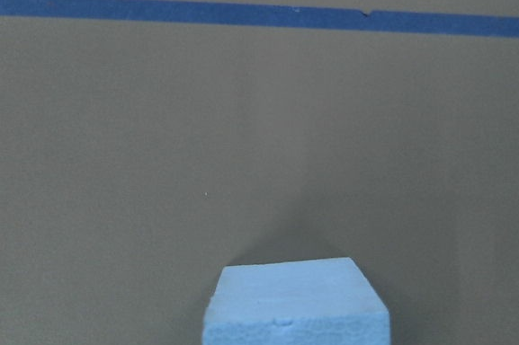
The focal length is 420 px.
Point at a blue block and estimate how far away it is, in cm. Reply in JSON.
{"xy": [310, 308], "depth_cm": 13.4}
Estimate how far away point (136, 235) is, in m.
0.191
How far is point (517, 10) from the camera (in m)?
0.202
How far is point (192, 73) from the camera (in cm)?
19.2
